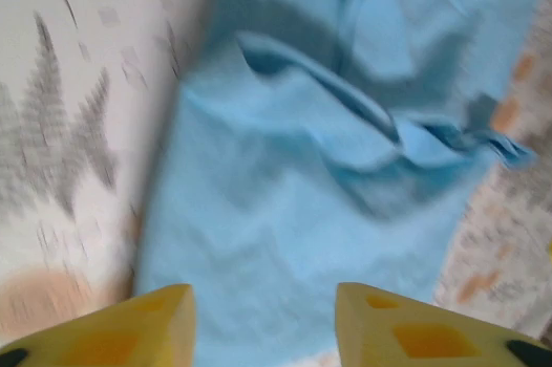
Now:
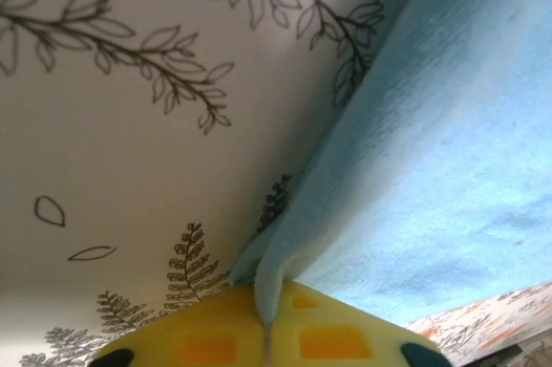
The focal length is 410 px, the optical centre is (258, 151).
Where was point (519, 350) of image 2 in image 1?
out of view
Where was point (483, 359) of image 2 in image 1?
out of view
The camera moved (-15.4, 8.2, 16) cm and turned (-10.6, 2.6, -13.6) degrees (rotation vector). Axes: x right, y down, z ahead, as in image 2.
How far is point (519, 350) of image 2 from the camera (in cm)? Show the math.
Same point in image 1: out of view, so can't triangulate
Depth ~ 53.5 cm
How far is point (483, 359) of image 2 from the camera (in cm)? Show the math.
Same point in image 1: out of view, so can't triangulate
Depth ~ 46.4 cm
